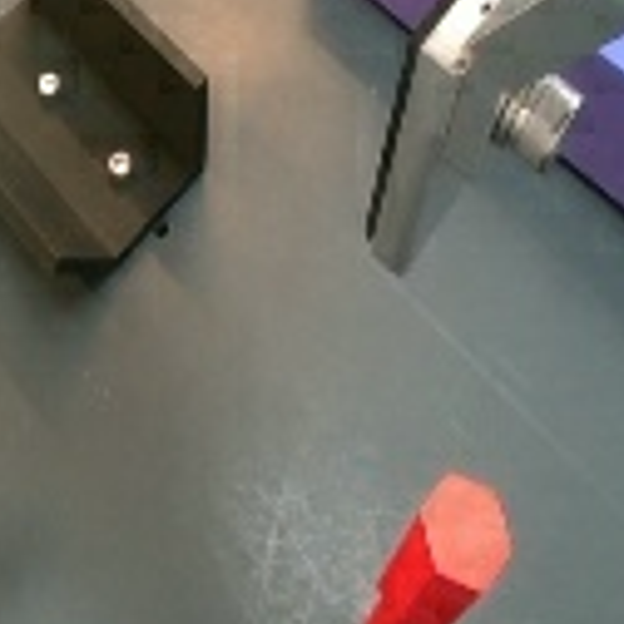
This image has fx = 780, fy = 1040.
**distance camera the dark fixture at pixel column 52, row 116**
344 millimeters

**please estimate depth for pixel column 378, row 106**
379 millimeters

**The dark fixture at pixel column 52, row 116 is how far from pixel column 121, row 116?**
33 millimeters

**Give me the depth of pixel column 230, row 547.**
293 millimeters

